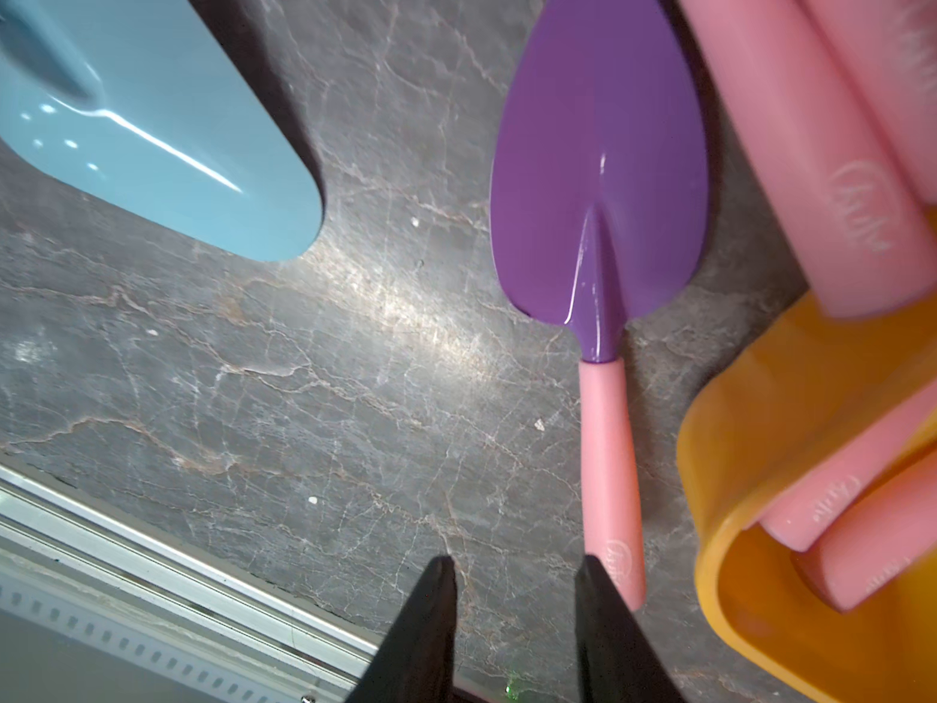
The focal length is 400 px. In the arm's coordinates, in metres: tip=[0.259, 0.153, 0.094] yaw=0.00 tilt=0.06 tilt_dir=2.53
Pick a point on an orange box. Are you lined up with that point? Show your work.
Orange box: pixel (752, 400)
Where the gripper would land: (523, 387)
Gap right in the image ≈ 0.075 m
Gap up in the image ≈ 0.018 m (measured in the arm's xy plane; from this camera angle, the point appears below the landing spot)
Image right, in the arm's axes = (cos(yaw), sin(yaw)) = (cos(0.00), sin(0.00)) = (1.000, 0.000)
Image up, in the arm's axes = (-sin(yaw), cos(yaw)) = (0.000, 1.000)
Move = gap right × image right + gap up × image up = 0.075 × (1.000, 0.000) + 0.018 × (0.000, 1.000) = (0.075, 0.018) m
Target = tip + move = (0.259, 0.153) + (0.075, 0.018) = (0.334, 0.171) m
Distance to move = √(0.075² + 0.018²) = 0.077 m
Lined up (within 0.02 m)? 0.077 ≥ 0.02, so no
